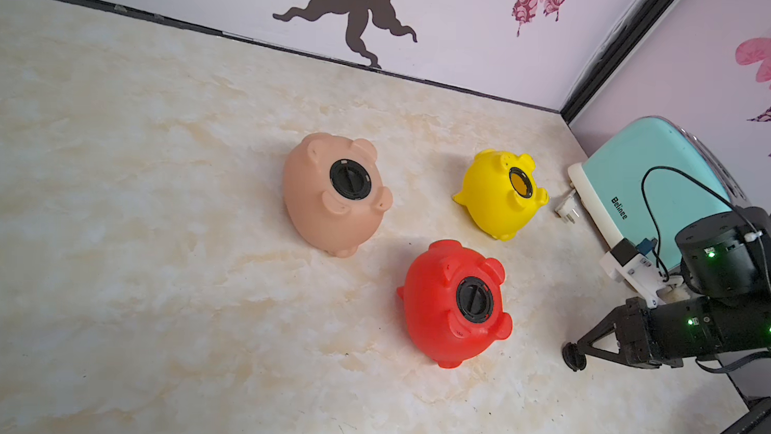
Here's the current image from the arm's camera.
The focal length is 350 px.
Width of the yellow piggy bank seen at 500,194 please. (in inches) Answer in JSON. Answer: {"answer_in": 4.5}
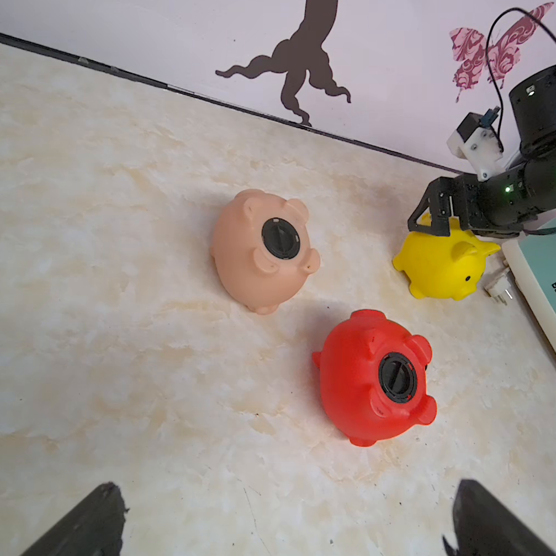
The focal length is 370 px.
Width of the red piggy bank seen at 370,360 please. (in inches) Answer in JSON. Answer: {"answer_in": 4.1}
